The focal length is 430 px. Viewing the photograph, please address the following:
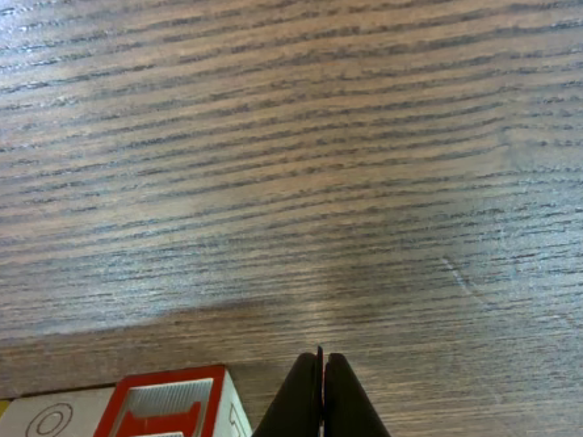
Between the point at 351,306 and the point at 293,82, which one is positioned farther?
the point at 351,306

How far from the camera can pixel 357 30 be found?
7.2 cm

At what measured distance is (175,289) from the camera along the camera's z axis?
3.96 inches

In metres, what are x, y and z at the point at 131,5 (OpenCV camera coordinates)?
(-0.026, -0.035, 0.071)

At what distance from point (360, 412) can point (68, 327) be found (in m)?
0.078

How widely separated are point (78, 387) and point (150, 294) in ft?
0.139

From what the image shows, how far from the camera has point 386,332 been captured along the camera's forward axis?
0.347 feet

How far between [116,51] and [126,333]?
0.219 feet

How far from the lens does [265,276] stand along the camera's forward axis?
9.8 cm

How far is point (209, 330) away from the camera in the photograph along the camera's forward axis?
0.350 ft

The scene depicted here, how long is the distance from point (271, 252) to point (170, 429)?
0.151ft

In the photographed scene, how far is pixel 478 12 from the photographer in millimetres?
69

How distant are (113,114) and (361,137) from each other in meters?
0.046

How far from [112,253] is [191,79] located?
0.043 metres

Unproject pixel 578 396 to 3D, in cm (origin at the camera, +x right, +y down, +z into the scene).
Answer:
(8.3, 5.2, 11.7)

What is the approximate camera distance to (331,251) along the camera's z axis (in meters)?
0.094

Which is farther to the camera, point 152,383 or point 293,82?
point 152,383

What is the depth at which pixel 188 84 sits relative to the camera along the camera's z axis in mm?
77

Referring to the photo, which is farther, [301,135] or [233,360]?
[233,360]

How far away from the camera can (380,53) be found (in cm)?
7.3

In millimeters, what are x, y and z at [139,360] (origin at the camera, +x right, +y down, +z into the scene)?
(-39, 37, 113)
